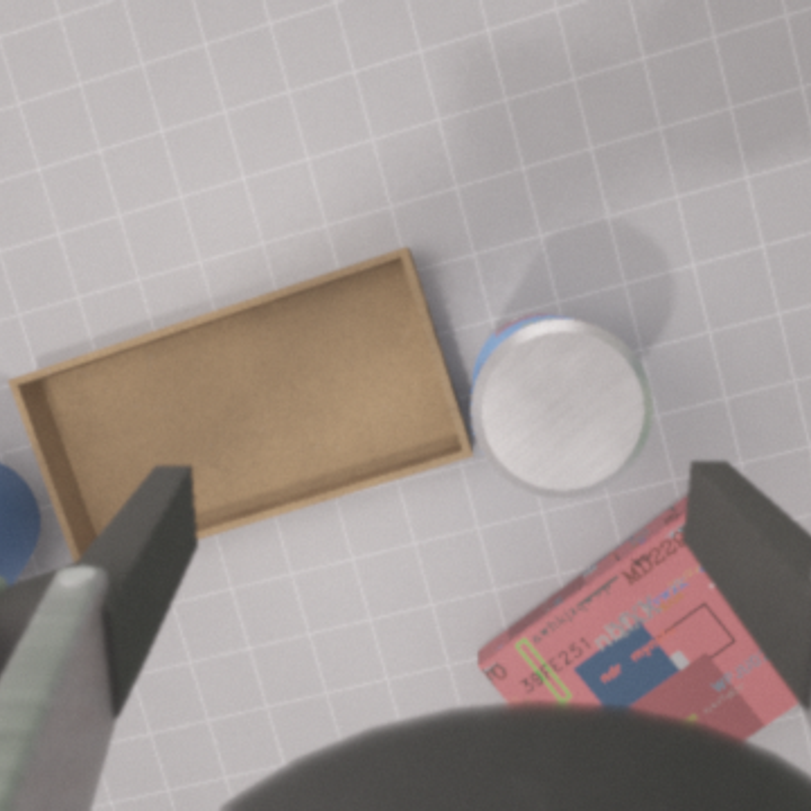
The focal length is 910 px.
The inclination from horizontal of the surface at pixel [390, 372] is 0 deg.
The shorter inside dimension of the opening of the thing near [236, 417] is 9.5 cm.
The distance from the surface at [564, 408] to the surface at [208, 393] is 20.5 cm.
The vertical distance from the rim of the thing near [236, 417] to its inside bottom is 2.4 cm.
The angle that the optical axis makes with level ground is 82 deg.
